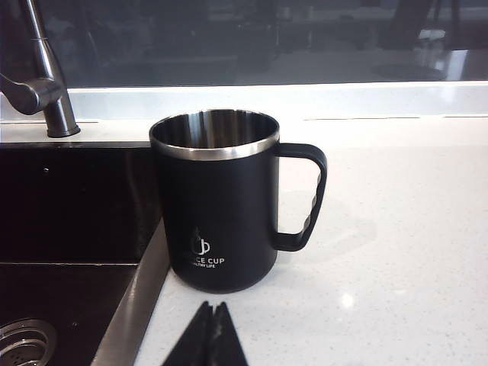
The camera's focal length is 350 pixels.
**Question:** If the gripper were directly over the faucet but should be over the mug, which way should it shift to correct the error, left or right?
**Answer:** right

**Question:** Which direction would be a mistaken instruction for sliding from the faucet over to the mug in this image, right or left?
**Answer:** left

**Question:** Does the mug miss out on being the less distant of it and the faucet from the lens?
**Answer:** no

